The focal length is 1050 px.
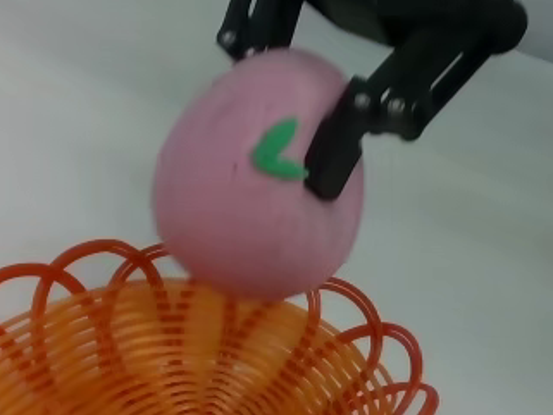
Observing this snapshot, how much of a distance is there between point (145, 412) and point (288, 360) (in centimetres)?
4.5

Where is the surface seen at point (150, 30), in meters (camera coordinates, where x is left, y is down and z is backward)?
(0.079, -0.112, -0.659)

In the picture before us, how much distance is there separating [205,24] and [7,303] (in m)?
0.373

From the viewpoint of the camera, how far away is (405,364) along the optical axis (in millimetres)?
377

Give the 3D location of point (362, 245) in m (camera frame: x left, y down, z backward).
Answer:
(-0.037, 0.017, -0.455)

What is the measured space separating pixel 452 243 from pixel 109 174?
0.515 ft

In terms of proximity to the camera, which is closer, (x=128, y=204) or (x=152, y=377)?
(x=152, y=377)

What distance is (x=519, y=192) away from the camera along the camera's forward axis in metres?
0.550

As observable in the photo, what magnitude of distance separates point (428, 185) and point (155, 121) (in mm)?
142

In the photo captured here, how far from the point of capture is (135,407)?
299 mm

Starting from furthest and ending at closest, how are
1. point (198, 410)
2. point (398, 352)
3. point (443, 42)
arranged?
point (398, 352), point (198, 410), point (443, 42)

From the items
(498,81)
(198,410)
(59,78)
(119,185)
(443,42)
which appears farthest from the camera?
(498,81)

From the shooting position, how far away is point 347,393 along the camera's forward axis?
307 mm

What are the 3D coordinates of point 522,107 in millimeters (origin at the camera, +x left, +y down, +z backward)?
(-162, -66, -686)

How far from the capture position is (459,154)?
0.580 m

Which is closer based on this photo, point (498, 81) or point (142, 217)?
point (142, 217)

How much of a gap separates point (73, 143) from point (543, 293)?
22.1 centimetres

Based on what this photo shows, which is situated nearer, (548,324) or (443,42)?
(443,42)

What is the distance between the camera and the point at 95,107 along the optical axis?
1.732ft

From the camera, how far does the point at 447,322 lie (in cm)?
41.0

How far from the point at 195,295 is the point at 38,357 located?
52mm

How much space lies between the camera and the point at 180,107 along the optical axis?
0.553 m

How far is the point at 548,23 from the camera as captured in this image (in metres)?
0.820
